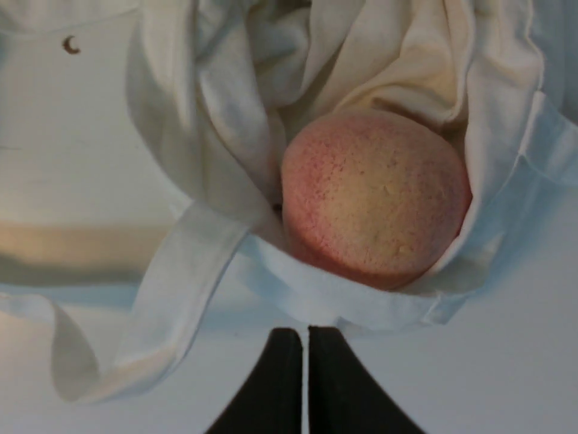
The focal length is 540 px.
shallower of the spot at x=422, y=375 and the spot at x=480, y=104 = the spot at x=480, y=104
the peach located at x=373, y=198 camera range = 0.206 m
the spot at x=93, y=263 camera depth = 0.279 m
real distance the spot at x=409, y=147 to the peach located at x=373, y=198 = 0.025 m
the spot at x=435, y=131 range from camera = 0.238 m
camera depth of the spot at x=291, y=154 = 0.225 m
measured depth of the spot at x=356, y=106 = 0.227 m
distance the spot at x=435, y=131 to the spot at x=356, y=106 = 0.038 m
